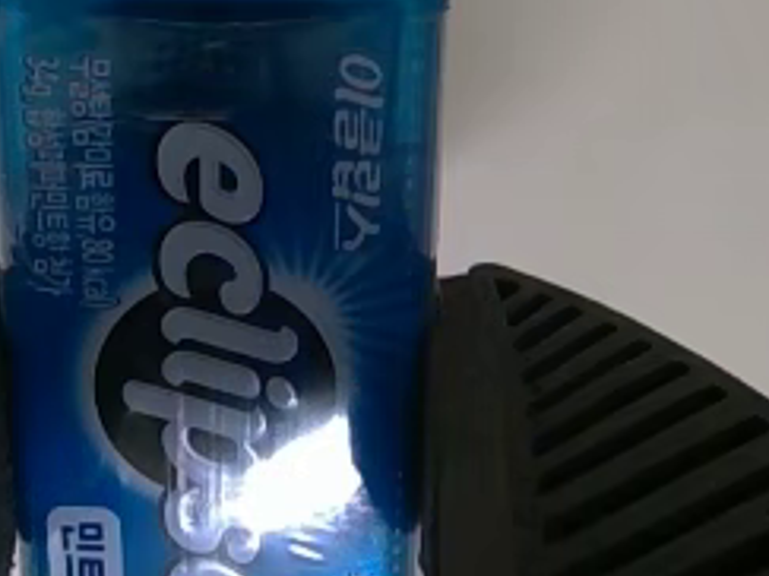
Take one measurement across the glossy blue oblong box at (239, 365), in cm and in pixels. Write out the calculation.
True size ≈ 3.5 cm
Opposite edges: (14, 365), (422, 365)
Size in pixels = 422 − 14 = 408 px
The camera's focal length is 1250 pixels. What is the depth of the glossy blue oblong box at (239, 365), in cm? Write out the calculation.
Distance from the camera = focal length × true size ÷ size in pixels = 1250 × 3.5 ÷ 408 = 10.7 cm
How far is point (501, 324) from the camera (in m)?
0.108
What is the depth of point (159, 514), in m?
0.109
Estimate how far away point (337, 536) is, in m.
0.110
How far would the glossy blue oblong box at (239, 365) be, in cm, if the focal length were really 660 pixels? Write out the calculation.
Distance from the camera = focal length × true size ÷ size in pixels = 660 × 3.5 ÷ 408 = 5.7 cm
